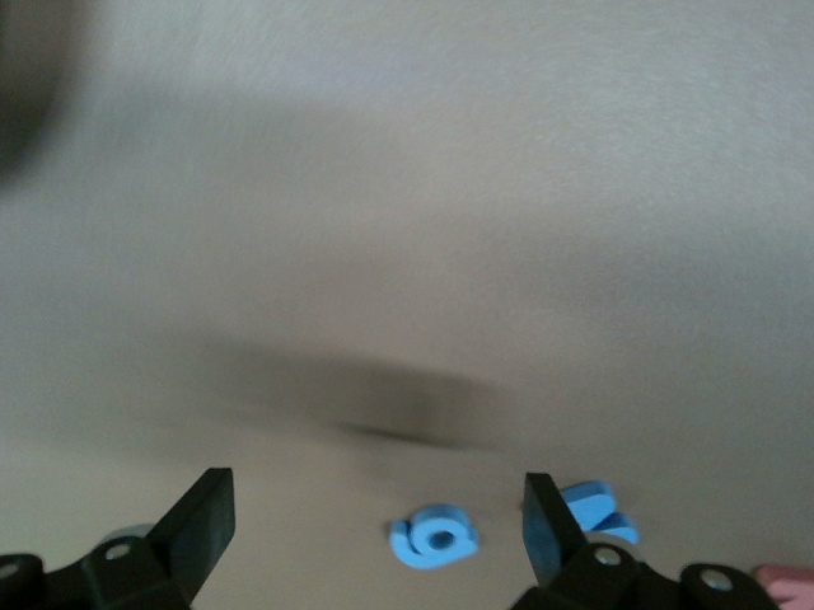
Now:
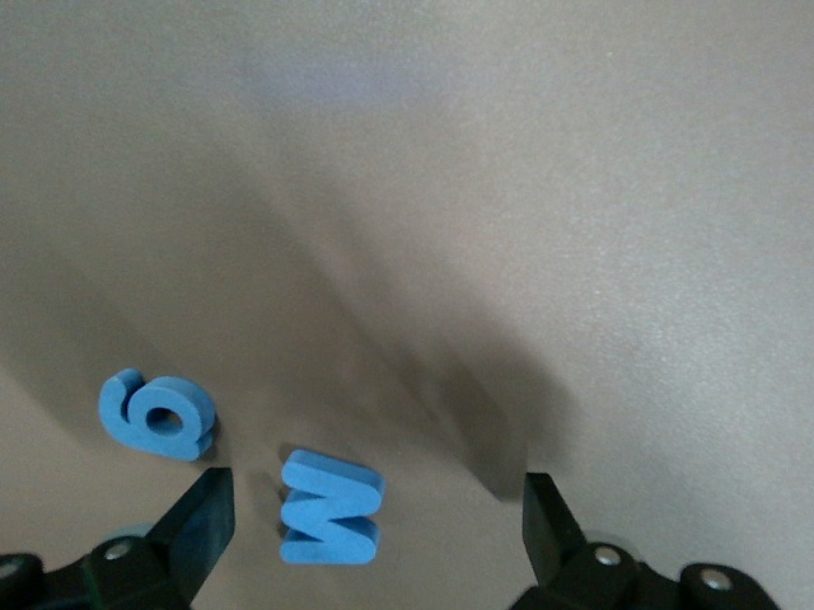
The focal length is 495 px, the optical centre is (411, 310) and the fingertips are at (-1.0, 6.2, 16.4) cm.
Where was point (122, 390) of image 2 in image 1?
[404, 538]
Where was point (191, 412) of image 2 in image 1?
[455, 525]
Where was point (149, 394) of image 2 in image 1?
[422, 530]
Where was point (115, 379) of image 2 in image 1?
[395, 533]
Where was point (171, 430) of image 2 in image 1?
[450, 542]
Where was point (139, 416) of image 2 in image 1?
[424, 546]
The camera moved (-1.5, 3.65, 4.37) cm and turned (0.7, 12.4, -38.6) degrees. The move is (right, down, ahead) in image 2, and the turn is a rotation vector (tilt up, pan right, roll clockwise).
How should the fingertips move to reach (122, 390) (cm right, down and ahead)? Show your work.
In image 1: (404, 538)
Lens distortion: small
Without the rotation = (404, 538) rotated by (-0.7, -12.4, 38.6) degrees = (148, 465)
Disparity in y = 465 − 390 = 75 px
Pixels from centre = 465 − 310 = 155 px
Depth = (focal length × move down − pixels from centre × move ahead) / disparity = (495 × 3.65 − 155 × 4.37) / 75 = (1806.75 − 677.35) / 75 = 1129.4 / 75 = 15.1 cm
Right of the camera = (x − centre x) × depth / focal length = (122 − 411) × 15.1 / 495 = -8.8 cm
Down from the camera = (y − centre y) × depth / focal length = (390 − 310) × 15.1 / 495 = 2.4 cm
From the fingertips = (right, down, depth) − fingertips = (-8.8, 2.4, 15.1) − (-1.0, 6.2, 16.4) = (-7.8, -3.8, -1.3) cm
If I closed now, would that point be between the fingertips? no
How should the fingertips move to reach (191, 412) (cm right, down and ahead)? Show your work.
In image 1: (455, 525)
Lens distortion: small
Without the rotation = (455, 525) rotated by (-0.7, -12.4, 38.6) degrees = (203, 483)
Disparity in y = 483 − 412 = 71 px
Pixels from centre = 483 − 310 = 173 px
Depth = (focal length × move down − pixels from centre × move ahead) / disparity = (495 × 3.65 − 173 × 4.37) / 71 = (1806.75 − 756.01) / 71 = 1050.74 / 71 = 14.8 cm
Right of the camera = (x − centre x) × depth / focal length = (191 − 411) × 14.8 / 495 = -6.6 cm
Down from the camera = (y − centre y) × depth / focal length = (412 − 310) × 14.8 / 495 = 3.0 cm
From the fingertips = (right, down, depth) − fingertips = (-6.6, 3.0, 14.8) − (-1.0, 6.2, 16.4) = (-5.6, -3.2, -1.6) cm
If I closed now, would that point be between the fingertips? no
